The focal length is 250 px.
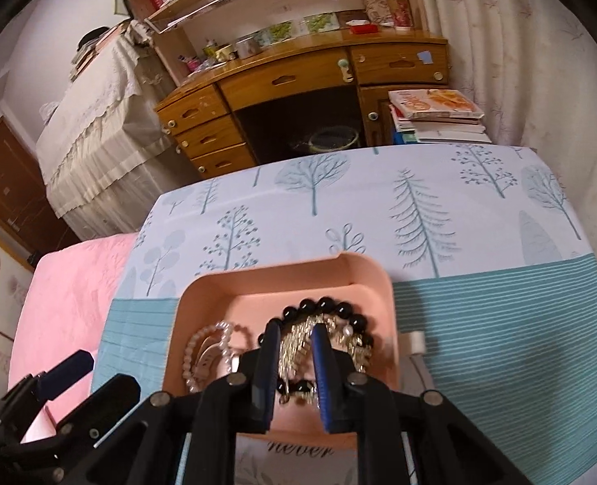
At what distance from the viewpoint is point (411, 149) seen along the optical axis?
296mm

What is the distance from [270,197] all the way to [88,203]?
1.684 metres

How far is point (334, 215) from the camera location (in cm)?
26.7

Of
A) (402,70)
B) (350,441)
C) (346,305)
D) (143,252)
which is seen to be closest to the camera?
(350,441)

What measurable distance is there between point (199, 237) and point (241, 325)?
15.0cm

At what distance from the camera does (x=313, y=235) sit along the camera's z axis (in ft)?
0.849

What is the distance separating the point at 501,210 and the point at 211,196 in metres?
0.387

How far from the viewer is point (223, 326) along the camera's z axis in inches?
8.27

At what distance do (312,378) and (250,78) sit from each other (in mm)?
951

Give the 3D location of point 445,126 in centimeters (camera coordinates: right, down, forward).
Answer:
(39.9, -32.5, 54.6)

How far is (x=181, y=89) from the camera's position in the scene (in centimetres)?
88.5

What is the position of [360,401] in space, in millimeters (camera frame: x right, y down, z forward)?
(20, 51, 67)

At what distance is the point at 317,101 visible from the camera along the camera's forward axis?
109.4 cm

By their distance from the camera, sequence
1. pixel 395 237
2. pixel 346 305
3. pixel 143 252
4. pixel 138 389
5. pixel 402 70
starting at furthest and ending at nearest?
pixel 402 70, pixel 143 252, pixel 395 237, pixel 346 305, pixel 138 389

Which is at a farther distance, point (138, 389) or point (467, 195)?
point (467, 195)

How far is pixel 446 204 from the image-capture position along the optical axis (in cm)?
23.2

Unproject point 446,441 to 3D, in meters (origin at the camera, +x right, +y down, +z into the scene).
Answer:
(0.042, 0.053, 0.043)

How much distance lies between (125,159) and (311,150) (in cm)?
93.0

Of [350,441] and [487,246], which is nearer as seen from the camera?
[350,441]

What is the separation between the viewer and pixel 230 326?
20.5 cm

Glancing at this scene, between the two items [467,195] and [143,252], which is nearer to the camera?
[467,195]

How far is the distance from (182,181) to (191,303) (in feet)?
3.873

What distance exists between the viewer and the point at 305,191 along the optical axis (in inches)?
11.88
